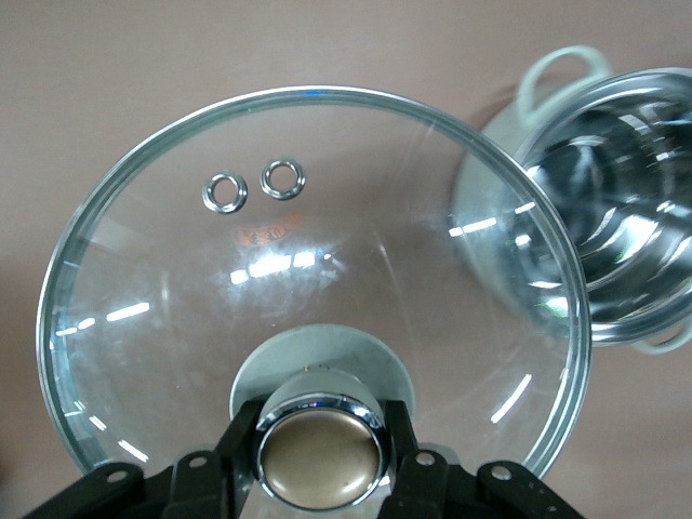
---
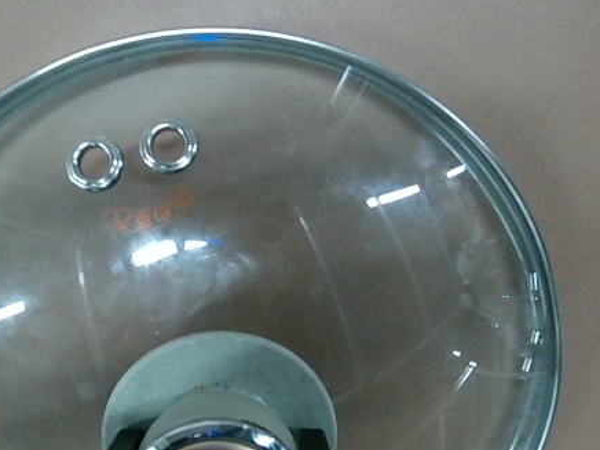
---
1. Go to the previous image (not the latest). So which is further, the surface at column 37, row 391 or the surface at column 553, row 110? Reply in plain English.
Probably the surface at column 37, row 391.
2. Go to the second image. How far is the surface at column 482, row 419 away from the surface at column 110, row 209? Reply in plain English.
It's about 164 mm.
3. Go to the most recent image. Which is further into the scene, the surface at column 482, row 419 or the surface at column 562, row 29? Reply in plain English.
the surface at column 482, row 419
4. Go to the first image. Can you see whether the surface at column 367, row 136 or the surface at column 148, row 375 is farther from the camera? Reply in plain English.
That's the surface at column 367, row 136.
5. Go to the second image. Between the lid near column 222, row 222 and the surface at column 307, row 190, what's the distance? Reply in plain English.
~32 mm
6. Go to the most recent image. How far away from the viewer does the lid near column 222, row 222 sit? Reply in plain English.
191 mm from the camera.
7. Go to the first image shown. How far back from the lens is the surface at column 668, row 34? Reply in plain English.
429 mm, roughly.
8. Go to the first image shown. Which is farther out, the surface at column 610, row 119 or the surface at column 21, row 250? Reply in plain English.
Probably the surface at column 21, row 250.
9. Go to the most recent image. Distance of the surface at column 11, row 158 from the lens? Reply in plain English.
Estimated at 176 mm.
